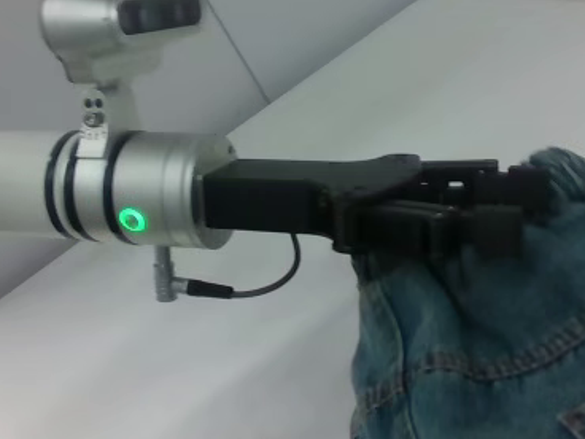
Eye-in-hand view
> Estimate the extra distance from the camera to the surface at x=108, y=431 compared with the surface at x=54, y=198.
From the viewpoint, the surface at x=108, y=431 is farther than the surface at x=54, y=198 by approximately 12.3 cm.
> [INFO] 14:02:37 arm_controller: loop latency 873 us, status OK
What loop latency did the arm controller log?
The logged loop latency was 873 us.
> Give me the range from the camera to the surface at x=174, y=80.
From the viewpoint of this photo, the surface at x=174, y=80 is 88.3 cm away.
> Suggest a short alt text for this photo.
Robot gripper holding blue denim
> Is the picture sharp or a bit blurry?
It is a bit blurry, with soft detail around the gripper and fabric.
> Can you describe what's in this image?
A silver robot arm with a black gripper and a glowing green ring light is at a piece of blue denim fabric, with a pale surface behind it.
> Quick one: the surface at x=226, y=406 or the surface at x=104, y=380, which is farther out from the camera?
For the surface at x=104, y=380 versus the surface at x=226, y=406, the deeper object is the surface at x=104, y=380.
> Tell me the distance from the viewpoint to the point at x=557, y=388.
The distance between the camera and the point at x=557, y=388 comes out to 41.1 cm.
